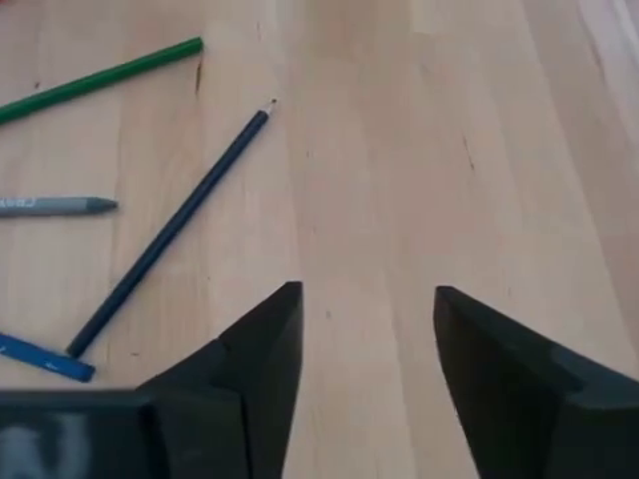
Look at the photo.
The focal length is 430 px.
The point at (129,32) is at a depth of 10.4 inches.
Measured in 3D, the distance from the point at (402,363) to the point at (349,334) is 1.2 inches.
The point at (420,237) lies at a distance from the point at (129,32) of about 8.5 inches.
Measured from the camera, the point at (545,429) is 2.3 inches away.
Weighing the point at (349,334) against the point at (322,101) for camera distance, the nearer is the point at (349,334).
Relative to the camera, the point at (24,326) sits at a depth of 7.8 inches.
